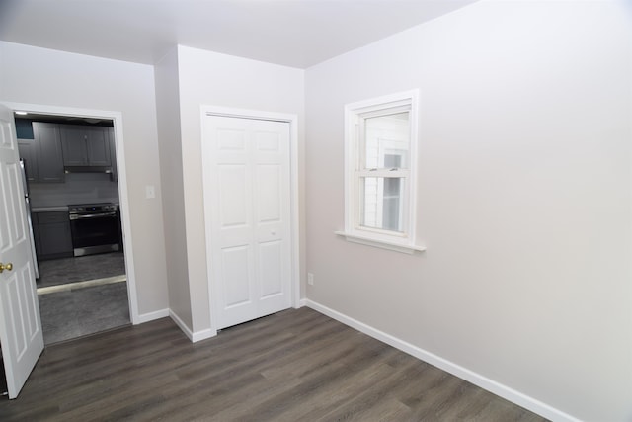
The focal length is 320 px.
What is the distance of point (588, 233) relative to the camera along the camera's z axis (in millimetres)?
1760

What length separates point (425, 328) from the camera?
257 cm

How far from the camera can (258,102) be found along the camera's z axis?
3119 millimetres

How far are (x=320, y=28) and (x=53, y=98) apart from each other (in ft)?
7.64

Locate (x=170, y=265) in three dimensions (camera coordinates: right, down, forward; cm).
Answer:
(-150, 56, 330)

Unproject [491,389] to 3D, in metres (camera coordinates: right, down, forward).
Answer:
(1.20, 1.22, 2.20)

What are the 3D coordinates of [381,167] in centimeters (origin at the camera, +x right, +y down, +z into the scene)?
(60, -39, 291)

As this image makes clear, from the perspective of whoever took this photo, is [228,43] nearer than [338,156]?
Yes

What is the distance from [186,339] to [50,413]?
41.5 inches

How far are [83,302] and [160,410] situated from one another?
245 centimetres

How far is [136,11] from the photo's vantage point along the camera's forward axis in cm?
207

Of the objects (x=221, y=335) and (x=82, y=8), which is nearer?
(x=82, y=8)

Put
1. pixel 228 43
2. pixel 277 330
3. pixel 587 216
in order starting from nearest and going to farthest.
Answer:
pixel 587 216 → pixel 228 43 → pixel 277 330

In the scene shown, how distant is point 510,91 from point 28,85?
11.9ft

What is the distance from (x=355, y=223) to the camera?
3.12 meters

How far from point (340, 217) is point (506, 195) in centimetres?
152

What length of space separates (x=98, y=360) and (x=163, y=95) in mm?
2362

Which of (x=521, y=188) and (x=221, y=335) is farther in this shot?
(x=221, y=335)

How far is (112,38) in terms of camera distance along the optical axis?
97.3 inches

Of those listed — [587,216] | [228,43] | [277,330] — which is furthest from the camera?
[277,330]

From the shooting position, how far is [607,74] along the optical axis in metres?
1.64

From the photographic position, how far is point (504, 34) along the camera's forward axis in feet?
6.45

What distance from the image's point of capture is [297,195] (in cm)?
346
